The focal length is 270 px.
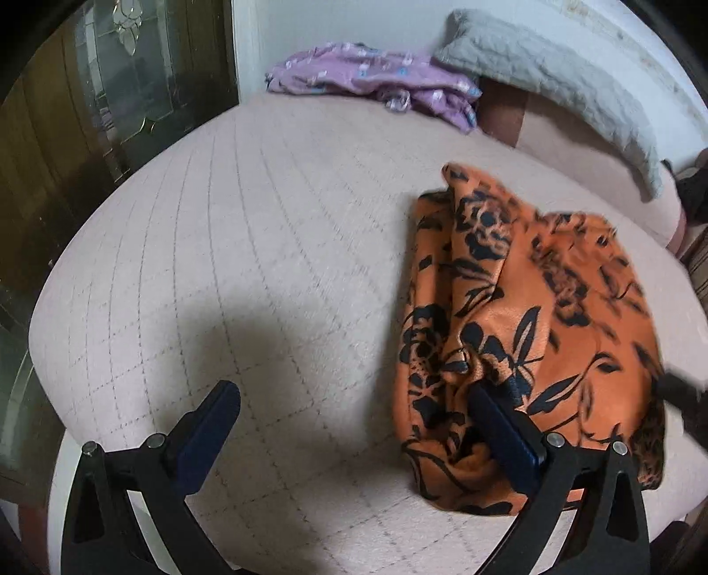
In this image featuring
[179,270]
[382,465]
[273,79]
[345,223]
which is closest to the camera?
[382,465]

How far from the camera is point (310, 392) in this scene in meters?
0.13

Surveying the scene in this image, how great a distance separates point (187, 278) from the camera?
6.55 inches

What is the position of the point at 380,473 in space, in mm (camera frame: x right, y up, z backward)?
(14, -85, -112)

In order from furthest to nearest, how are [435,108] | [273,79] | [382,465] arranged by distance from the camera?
[273,79] → [435,108] → [382,465]

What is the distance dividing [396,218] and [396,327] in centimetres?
10.2

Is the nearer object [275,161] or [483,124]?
[275,161]

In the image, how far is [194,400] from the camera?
0.404ft

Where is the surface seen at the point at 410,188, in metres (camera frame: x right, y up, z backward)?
(0.057, 0.110, -0.244)

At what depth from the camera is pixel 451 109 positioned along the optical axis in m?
0.36

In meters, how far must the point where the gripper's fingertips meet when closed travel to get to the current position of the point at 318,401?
0.02

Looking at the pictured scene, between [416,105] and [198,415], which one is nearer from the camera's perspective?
[198,415]

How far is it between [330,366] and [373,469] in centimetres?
6.0

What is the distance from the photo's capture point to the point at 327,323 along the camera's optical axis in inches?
6.16

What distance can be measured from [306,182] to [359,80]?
0.32 m

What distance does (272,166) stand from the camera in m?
0.25

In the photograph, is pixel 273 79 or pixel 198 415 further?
pixel 273 79

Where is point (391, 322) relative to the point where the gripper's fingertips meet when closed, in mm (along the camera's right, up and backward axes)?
(24, 22, -29)

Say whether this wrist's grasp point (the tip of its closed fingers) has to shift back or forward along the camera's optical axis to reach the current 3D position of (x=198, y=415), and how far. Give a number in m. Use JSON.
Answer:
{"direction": "back", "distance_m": 0.055}

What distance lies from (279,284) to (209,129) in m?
0.36

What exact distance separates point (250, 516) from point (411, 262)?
18.8 centimetres

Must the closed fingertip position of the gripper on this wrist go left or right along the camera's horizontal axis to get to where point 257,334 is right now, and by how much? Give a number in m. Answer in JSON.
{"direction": "left", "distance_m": 0.054}

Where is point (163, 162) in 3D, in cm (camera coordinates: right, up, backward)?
(-26.2, 19.2, -26.9)

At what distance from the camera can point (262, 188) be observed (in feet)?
0.75

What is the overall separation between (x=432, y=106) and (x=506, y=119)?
0.620 ft

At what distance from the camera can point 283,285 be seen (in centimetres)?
16.9

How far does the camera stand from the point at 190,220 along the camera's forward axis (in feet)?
0.66
